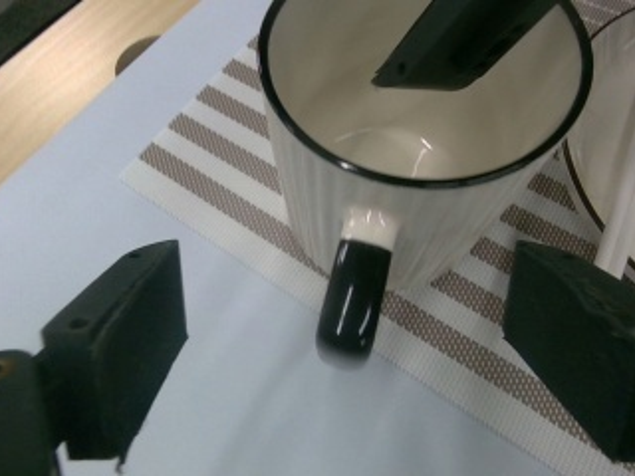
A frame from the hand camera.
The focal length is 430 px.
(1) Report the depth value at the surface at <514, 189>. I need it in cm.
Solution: Roughly 11.4 centimeters.
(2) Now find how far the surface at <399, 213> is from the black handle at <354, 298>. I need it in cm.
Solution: Roughly 2.5 centimeters.
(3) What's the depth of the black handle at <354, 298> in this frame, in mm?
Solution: Roughly 104 millimeters.
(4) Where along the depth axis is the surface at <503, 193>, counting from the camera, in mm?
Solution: Roughly 111 millimeters.
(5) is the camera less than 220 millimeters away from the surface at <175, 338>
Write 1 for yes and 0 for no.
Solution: 1
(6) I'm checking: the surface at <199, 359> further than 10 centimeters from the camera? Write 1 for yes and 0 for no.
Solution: 1
